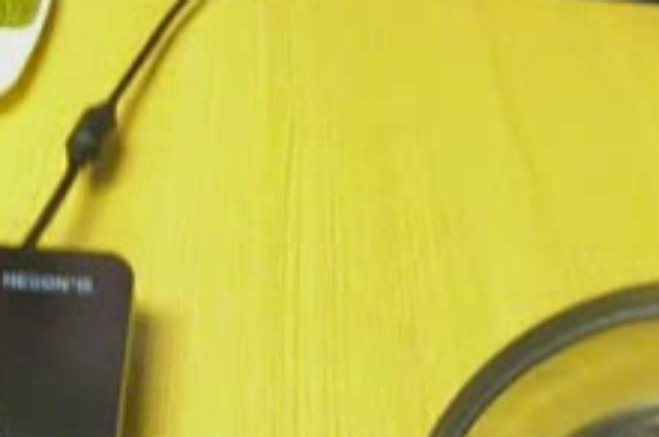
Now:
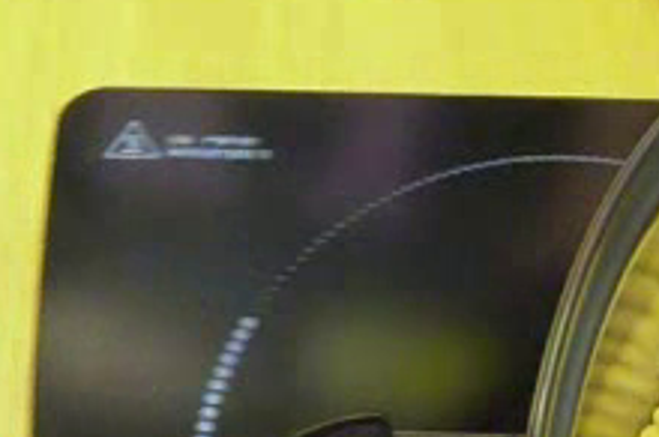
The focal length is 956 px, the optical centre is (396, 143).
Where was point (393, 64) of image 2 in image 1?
out of view
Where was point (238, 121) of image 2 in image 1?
out of view
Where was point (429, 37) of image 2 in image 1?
out of view
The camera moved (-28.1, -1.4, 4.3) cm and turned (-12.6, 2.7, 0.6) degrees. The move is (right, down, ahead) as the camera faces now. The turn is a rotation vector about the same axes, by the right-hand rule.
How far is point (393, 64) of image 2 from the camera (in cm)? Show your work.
In image 1: out of view, so can't triangulate
Depth ≈ 32.3 cm
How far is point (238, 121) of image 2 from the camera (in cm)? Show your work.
In image 1: out of view, so can't triangulate
Depth ≈ 23.5 cm
